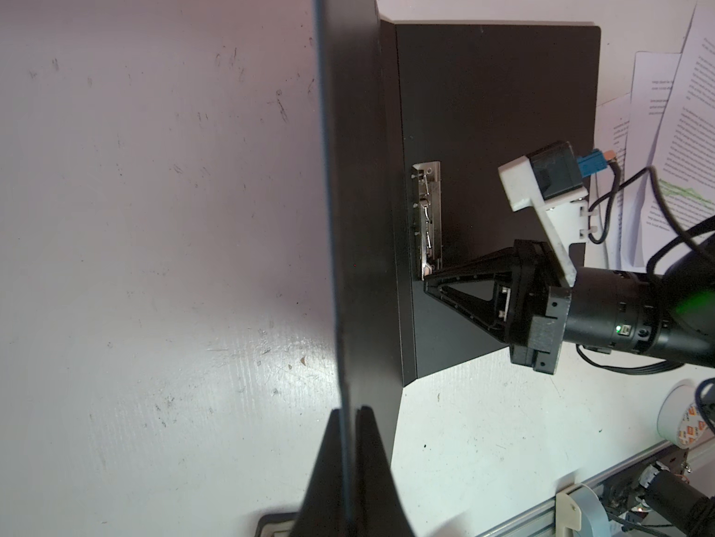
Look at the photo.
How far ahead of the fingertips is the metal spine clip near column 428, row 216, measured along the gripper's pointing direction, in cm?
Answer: Close to 20.9 centimetres.
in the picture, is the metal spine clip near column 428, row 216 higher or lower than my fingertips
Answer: The metal spine clip near column 428, row 216 is higher in the picture.
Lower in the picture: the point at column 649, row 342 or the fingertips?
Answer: In the picture, the fingertips appear lower than the point at column 649, row 342.
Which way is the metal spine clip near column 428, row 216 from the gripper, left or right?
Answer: Hmm, right.
